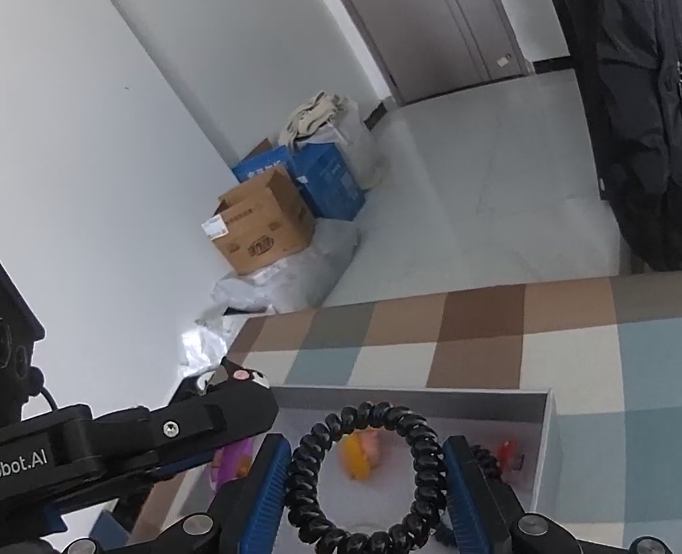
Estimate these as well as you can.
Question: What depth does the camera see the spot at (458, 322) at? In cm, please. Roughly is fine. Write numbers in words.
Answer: Twenty-nine centimetres.

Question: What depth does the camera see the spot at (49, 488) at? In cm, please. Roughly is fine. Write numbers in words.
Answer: Seven centimetres.

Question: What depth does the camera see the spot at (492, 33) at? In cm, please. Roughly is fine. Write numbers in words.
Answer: One hundred ninety centimetres.

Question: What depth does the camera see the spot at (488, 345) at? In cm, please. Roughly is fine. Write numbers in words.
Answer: Twenty-six centimetres.

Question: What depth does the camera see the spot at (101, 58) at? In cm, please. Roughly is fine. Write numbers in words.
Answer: Ninety-seven centimetres.

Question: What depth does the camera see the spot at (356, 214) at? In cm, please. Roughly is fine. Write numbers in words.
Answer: One hundred fifty centimetres.

